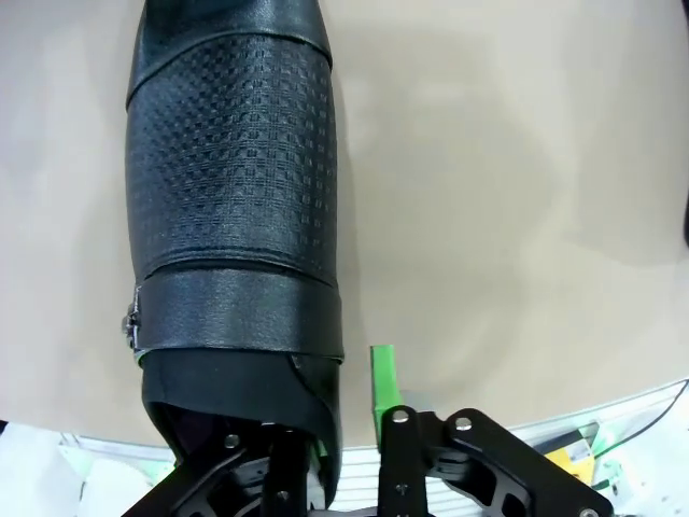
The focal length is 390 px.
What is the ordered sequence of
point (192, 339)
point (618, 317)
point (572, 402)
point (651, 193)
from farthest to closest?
point (572, 402)
point (618, 317)
point (651, 193)
point (192, 339)

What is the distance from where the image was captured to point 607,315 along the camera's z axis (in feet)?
0.674

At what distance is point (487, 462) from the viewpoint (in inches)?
3.40

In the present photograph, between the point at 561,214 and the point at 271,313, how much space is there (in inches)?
6.07

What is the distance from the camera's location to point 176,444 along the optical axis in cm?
11.9

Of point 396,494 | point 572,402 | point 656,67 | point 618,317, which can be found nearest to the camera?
point 396,494

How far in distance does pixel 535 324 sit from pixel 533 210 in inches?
2.74

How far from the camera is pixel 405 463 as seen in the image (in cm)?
8.9

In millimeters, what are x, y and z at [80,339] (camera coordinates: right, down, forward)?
(-176, 49, 216)

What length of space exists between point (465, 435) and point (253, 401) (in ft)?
0.189

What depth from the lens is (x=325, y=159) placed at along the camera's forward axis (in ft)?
0.417

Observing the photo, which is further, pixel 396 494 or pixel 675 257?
pixel 675 257

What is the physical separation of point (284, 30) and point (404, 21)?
0.060m

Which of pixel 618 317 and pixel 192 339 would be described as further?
pixel 618 317

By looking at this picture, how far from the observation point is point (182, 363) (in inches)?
3.93

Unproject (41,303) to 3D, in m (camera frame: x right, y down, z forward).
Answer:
(-0.202, 0.025, 0.205)

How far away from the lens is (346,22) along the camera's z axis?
0.144 meters

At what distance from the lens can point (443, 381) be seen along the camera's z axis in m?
0.224

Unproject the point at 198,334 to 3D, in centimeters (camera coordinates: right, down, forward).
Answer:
(-4.0, 1.9, 10.2)

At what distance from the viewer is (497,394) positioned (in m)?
0.230

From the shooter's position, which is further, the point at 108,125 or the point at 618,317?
the point at 618,317

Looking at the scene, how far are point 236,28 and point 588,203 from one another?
18.2cm

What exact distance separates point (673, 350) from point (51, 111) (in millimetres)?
440
